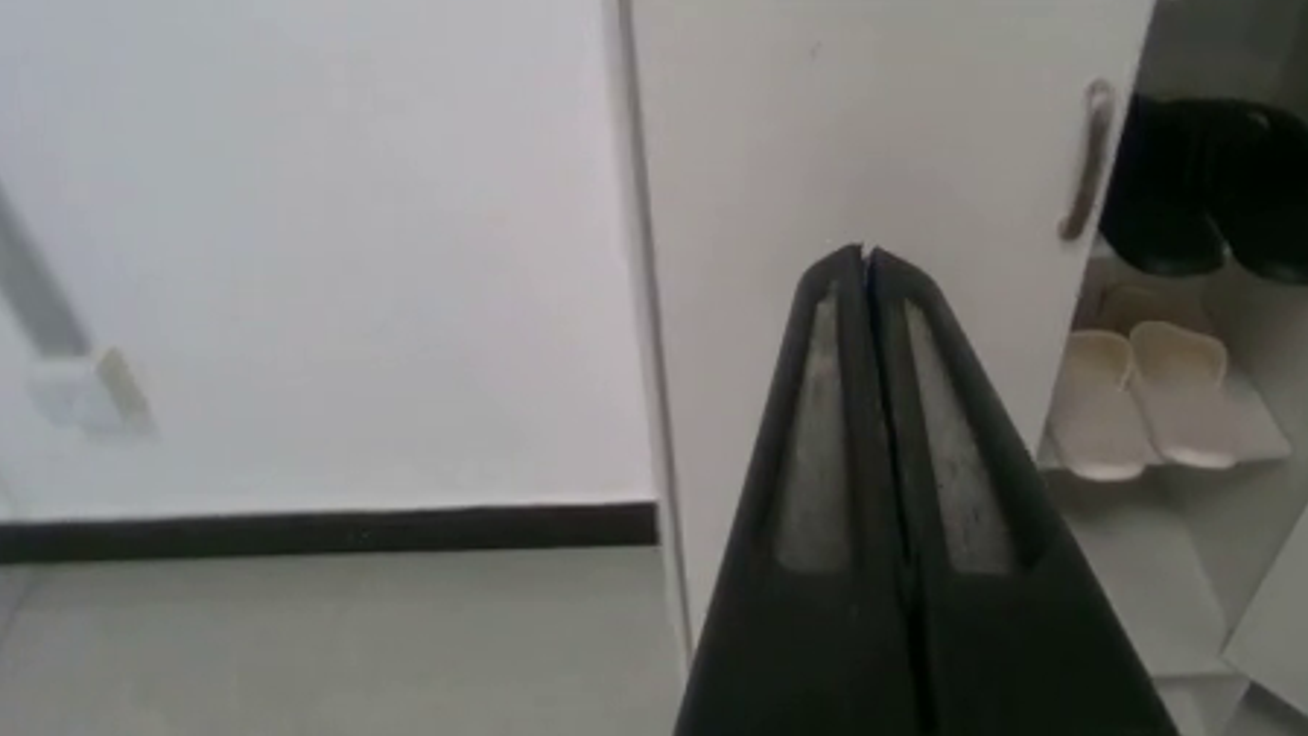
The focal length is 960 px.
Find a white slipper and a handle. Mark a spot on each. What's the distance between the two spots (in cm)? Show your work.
White slipper: pixel (1178, 381), depth ≈ 86.0 cm
Handle: pixel (1072, 232), depth ≈ 54.9 cm
Offset in the image plane ≈ 21.5 cm
Depth offset = 86.0 − 54.9 = 31.1 cm
Distance = √(offset in the image plane² + depth offset²) = √(21.5² + 31.1²) = 37.8 cm
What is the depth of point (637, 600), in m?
1.094
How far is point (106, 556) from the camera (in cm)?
110.3
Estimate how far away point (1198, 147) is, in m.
0.731
